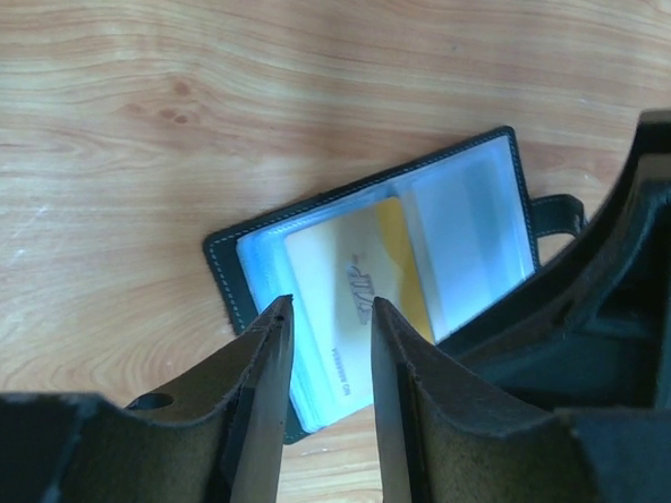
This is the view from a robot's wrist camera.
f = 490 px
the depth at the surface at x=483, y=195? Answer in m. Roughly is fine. Approx. 0.23 metres.
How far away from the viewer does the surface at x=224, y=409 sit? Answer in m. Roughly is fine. Approx. 0.07 metres.
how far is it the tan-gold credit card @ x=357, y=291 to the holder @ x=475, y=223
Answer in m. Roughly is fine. Approx. 0.07 metres.
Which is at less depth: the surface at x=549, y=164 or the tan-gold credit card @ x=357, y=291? The tan-gold credit card @ x=357, y=291.
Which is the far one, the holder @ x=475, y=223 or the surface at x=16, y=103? The holder @ x=475, y=223.
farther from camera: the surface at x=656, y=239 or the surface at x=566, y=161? The surface at x=566, y=161.
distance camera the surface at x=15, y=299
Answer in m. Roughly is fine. Approx. 0.18 metres.
